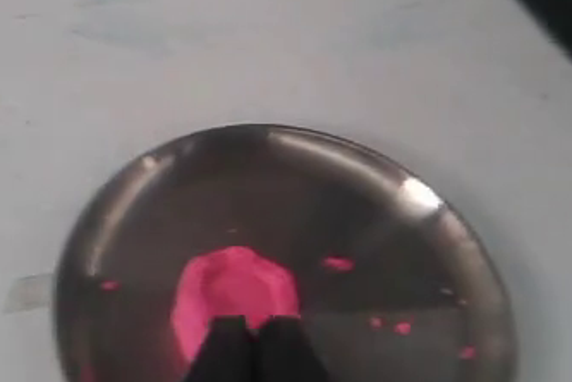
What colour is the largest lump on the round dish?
The largest lump is bright pink.

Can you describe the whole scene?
A shiny, round metal dish sits on a pale surface, holding a bright pink lump and several small pink bits. Dark gripper tips reach in from the bottom edge, partly covering the lump.

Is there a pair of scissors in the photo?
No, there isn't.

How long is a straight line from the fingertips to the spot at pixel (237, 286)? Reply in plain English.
13.0 in, roughly.

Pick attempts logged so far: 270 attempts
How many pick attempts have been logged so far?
270 attempts have been logged so far.

